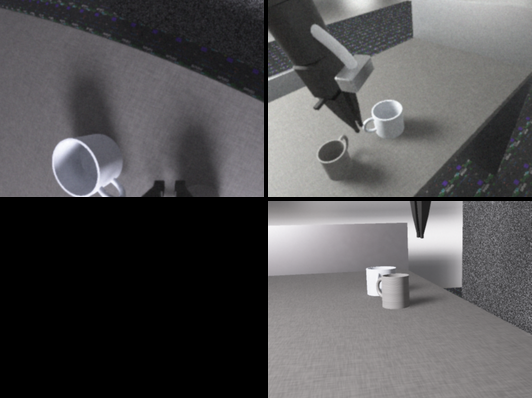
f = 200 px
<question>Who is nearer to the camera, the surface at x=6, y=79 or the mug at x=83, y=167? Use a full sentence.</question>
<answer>In this photo, of the surface at x=6, y=79 and the mug at x=83, y=167, the one closer to the camera is the mug at x=83, y=167.</answer>
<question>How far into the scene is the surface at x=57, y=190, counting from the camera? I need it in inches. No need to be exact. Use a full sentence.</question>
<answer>The depth of the surface at x=57, y=190 is 15 inches.</answer>
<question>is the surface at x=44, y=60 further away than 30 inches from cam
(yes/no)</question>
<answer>no</answer>
